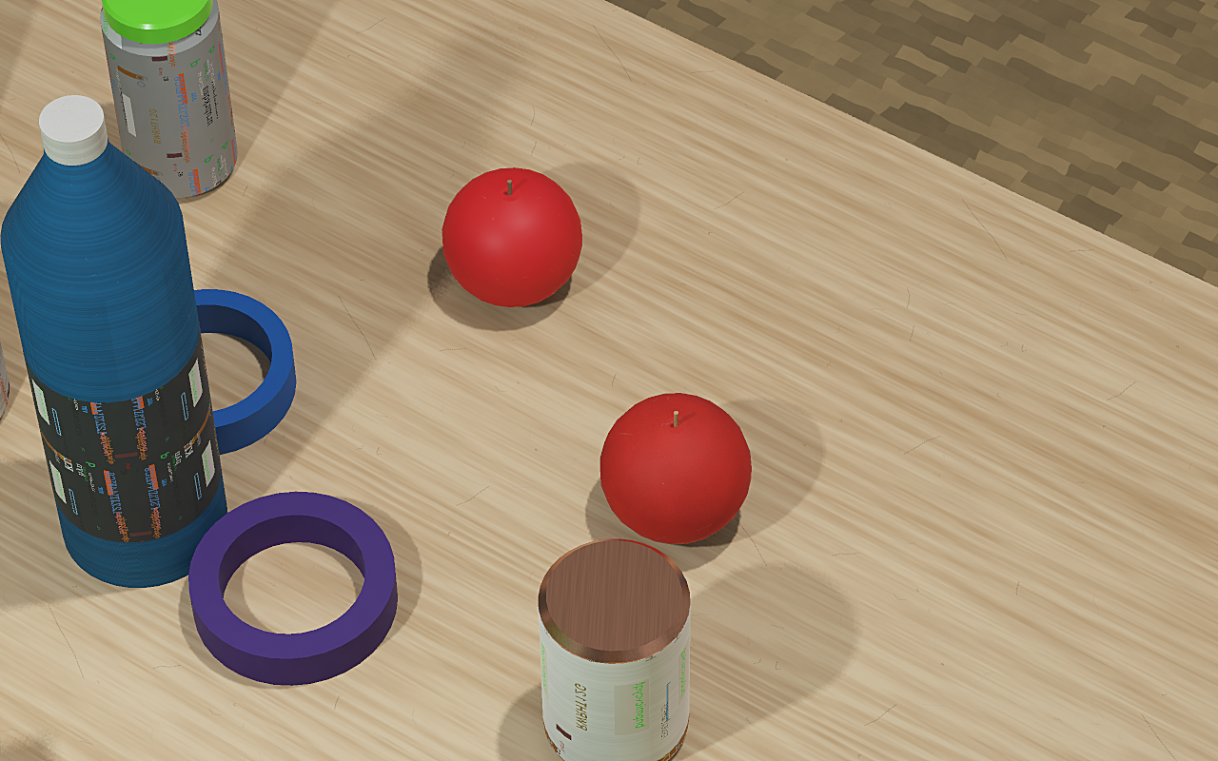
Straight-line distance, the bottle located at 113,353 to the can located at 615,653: 0.28 m.
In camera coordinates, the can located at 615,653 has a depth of 1.72 m.
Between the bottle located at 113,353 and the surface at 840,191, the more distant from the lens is the surface at 840,191.
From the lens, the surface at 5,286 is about 2.02 m away.
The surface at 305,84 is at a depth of 2.12 m.
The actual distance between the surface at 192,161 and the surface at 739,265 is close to 0.31 m.
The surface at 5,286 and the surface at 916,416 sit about 0.51 m from each other.
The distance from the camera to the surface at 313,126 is 2.09 m.
